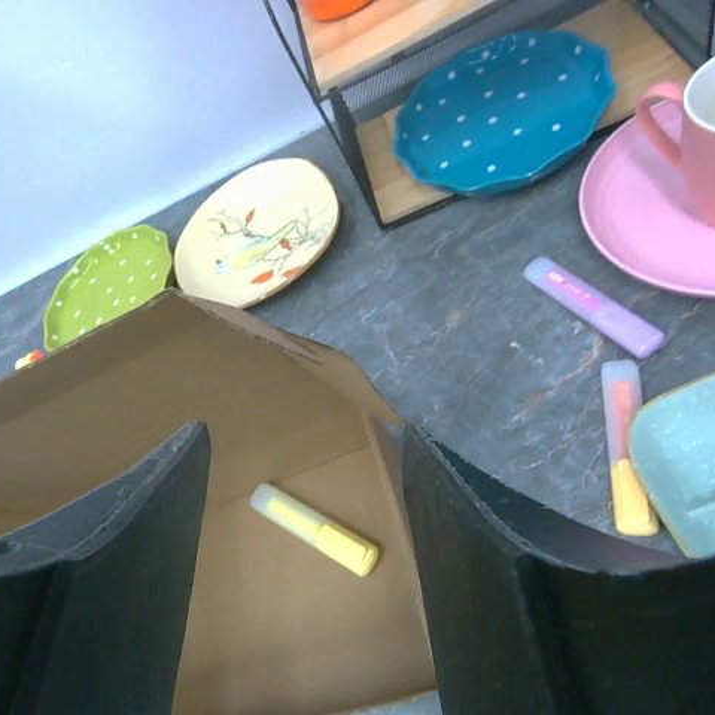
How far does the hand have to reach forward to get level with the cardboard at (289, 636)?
Approximately 4 centimetres.
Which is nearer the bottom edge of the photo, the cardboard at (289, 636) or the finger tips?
The cardboard at (289, 636) is nearer the bottom of the photo than the finger tips.
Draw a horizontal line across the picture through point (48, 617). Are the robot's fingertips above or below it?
In the picture, the robot's fingertips are above point (48, 617).
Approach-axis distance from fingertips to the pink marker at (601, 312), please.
About 22 centimetres along the axis.
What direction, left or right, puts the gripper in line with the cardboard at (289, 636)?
Looks like left.
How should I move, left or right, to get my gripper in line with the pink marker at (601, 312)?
For the pink marker at (601, 312), it's right.
